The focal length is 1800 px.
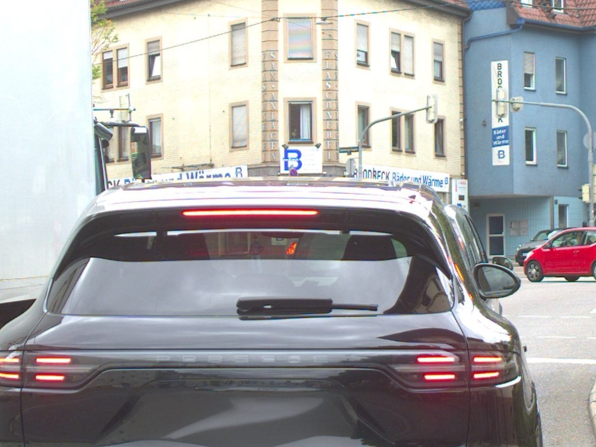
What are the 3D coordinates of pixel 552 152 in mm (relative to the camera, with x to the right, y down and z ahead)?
(11147, -3115, 79016)

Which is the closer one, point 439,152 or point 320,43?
point 320,43

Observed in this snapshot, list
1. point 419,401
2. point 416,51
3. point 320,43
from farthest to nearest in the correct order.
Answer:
1. point 416,51
2. point 320,43
3. point 419,401

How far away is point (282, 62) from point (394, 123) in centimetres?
577

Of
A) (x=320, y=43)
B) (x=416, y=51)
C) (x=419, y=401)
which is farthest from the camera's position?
(x=416, y=51)

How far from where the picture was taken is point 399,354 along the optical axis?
219 inches

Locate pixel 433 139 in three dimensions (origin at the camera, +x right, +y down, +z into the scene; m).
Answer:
(5.64, -3.46, 75.12)

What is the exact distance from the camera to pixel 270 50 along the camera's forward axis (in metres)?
69.8

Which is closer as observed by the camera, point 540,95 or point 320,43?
point 320,43

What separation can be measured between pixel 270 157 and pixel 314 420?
211 feet

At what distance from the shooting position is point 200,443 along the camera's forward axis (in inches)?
220

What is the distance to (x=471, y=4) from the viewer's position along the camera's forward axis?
7721 centimetres

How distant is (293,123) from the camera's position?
226ft

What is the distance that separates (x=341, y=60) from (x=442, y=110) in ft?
18.1

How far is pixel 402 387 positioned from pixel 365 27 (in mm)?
65337

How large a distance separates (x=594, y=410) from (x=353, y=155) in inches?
2192

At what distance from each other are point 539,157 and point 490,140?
226 cm

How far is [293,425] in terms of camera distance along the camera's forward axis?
5592 millimetres

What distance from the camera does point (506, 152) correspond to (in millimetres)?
78274

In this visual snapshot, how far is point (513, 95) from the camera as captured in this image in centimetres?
7822

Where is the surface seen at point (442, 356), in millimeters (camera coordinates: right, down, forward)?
(458, 417, 5689)

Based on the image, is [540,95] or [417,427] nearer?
[417,427]

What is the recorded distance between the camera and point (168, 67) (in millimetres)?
75689
